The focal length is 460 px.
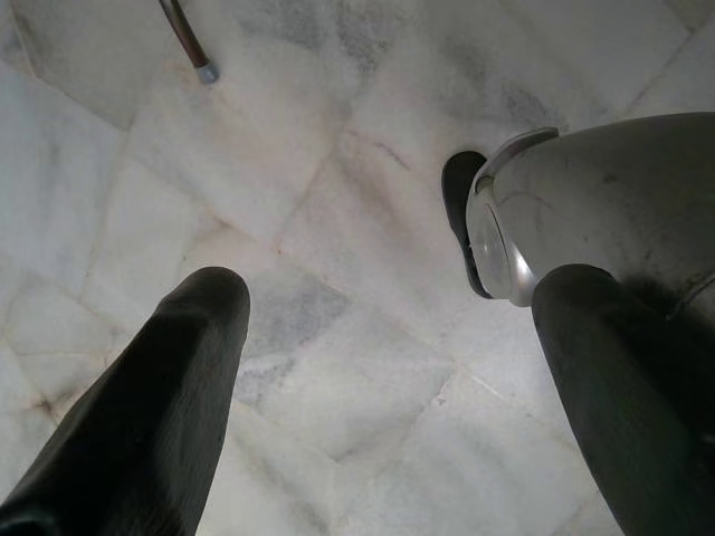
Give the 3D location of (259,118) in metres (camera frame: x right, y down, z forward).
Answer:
(-0.135, -0.195, 0.592)

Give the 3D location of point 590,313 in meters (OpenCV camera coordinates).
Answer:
(0.039, 0.008, 0.078)

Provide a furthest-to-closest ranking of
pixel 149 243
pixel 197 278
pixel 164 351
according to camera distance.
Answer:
pixel 149 243, pixel 197 278, pixel 164 351

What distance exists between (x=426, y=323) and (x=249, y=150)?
1.088ft

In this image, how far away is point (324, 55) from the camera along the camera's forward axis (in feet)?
1.843

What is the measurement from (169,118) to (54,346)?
423 millimetres

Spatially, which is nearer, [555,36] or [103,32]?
[555,36]

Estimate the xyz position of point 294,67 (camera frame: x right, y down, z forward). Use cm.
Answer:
(-8.6, -25.3, 57.0)

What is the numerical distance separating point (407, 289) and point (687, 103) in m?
0.392

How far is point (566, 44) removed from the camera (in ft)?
1.707

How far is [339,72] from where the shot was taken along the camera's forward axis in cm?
56.4

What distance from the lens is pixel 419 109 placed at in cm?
56.0

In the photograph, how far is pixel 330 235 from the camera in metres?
0.612

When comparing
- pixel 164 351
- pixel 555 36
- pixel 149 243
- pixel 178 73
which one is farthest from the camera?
pixel 149 243

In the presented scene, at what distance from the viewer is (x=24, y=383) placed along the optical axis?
75.4 cm

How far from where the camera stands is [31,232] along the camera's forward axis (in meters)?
0.686

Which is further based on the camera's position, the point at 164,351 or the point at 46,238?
the point at 46,238

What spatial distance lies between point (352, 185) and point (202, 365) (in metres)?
0.537

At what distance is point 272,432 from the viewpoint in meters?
0.691

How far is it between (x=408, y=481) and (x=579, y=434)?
2.139ft

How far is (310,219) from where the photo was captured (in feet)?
2.007

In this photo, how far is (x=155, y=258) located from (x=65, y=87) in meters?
0.264
